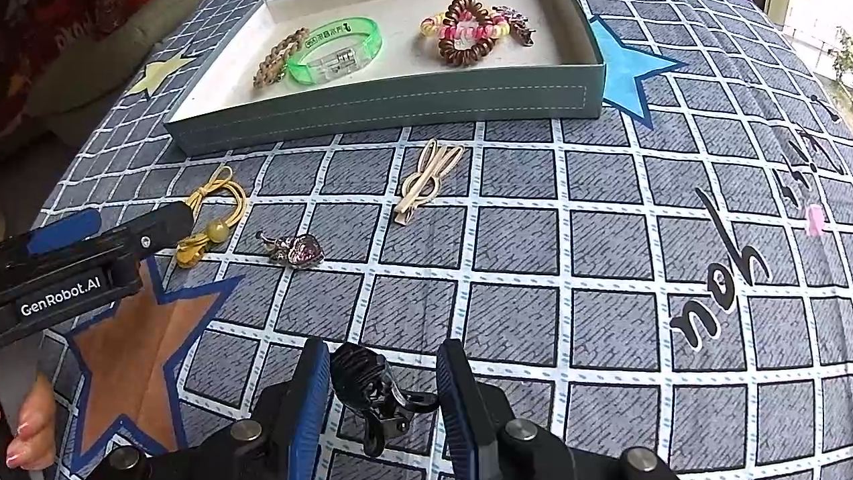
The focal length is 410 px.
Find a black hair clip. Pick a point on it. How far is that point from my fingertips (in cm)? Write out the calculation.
Where the fingertips would meet: at (383, 363), depth ≈ 12.9 cm
Black hair clip: at (363, 382), depth ≈ 12.1 cm
Forward = object depth − fingertip depth = 12.1 − 12.9 = -0.8 cm
Right of the fingertips ≈ -0.6 cm
Down from the fingertips ≈ 0.4 cm
Total distance = √(forward² + right² + down²) = √((-0.8)² + (-0.6)² + 0.4²) = 1.1 cm
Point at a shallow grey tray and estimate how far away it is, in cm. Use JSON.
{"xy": [557, 76], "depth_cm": 18.3}
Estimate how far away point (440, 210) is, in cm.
19.5
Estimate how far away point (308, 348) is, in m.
0.107
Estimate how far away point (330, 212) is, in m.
0.214
